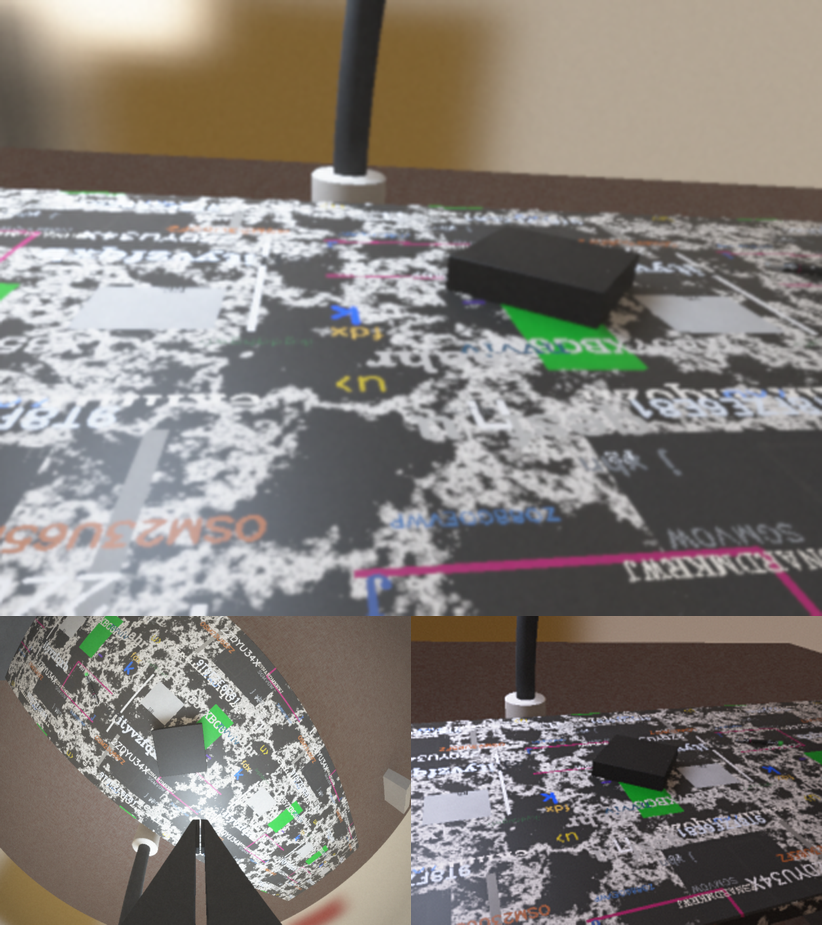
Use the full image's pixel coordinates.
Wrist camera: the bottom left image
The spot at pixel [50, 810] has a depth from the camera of 1255 millimetres.
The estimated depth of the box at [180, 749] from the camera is 402 millimetres.
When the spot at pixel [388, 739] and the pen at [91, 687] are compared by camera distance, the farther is the spot at pixel [388, 739].
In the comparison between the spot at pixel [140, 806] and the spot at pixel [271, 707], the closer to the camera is the spot at pixel [271, 707].
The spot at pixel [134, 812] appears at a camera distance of 490 millimetres.
